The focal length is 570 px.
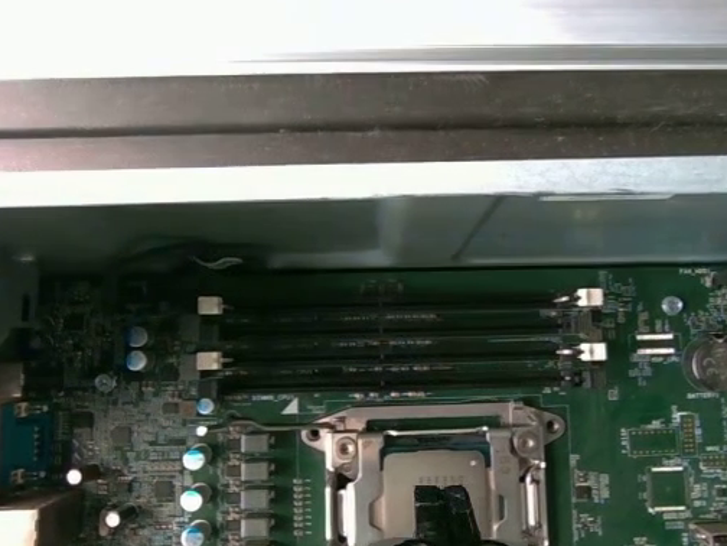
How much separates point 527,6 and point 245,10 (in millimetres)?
131

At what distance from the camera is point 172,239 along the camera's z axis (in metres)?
0.19

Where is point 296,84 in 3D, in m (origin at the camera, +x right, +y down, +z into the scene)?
(-0.010, -0.027, 0.084)

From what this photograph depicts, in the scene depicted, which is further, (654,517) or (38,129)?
(654,517)

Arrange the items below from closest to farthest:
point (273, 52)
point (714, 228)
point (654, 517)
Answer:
point (714, 228) < point (654, 517) < point (273, 52)

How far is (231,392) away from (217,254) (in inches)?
2.20

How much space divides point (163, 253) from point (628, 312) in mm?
178

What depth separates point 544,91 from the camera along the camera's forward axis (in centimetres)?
8.2

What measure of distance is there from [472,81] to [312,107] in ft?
0.08

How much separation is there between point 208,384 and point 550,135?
163 mm

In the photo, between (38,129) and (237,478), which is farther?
(237,478)

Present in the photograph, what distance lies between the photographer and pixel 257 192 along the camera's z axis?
0.08m

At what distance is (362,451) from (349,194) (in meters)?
0.15

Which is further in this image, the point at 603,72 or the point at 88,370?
the point at 88,370

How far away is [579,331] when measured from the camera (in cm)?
21.4

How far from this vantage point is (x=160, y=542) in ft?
0.72

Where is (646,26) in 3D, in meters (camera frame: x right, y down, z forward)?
(0.134, -0.116, 0.261)

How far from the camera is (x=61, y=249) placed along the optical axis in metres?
0.18

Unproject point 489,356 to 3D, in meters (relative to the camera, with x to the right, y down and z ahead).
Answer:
(0.050, 0.033, 0.222)

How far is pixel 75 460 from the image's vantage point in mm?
226

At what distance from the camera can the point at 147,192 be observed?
0.09m

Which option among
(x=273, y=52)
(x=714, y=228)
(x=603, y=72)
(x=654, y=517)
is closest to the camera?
(x=603, y=72)

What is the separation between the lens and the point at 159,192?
3.33 inches
